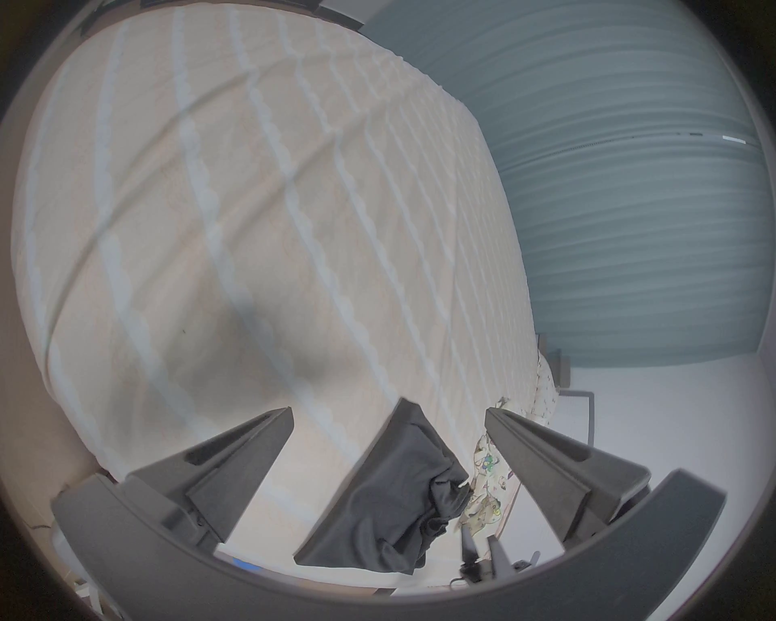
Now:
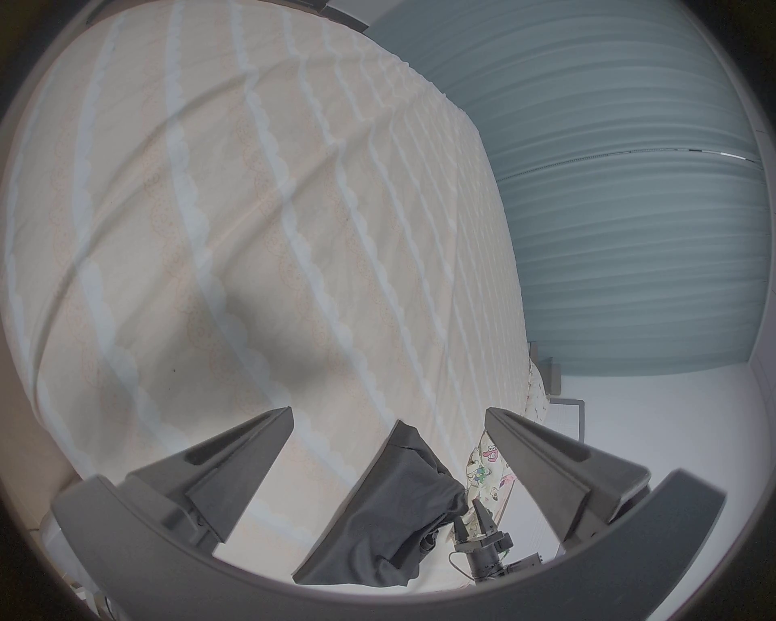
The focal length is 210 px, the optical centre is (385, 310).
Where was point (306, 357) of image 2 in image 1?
[309, 326]
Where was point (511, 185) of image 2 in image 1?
[513, 175]
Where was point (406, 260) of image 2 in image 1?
[406, 241]
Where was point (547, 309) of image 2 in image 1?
[554, 299]
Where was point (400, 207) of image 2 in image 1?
[398, 191]
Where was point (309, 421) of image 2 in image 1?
[312, 390]
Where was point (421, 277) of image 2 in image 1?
[421, 258]
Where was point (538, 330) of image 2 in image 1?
[545, 321]
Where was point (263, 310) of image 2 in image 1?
[268, 280]
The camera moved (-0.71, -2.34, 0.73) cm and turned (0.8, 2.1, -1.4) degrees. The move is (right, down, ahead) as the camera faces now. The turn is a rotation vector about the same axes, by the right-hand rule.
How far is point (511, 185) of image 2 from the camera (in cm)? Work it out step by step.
Same point in image 1: (513, 175)
Lens distortion: too large to triangulate
Depth ≈ 109.6 cm
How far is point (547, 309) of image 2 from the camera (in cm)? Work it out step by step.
Same point in image 1: (554, 299)
Lens distortion: too large to triangulate
Depth ≈ 136.1 cm
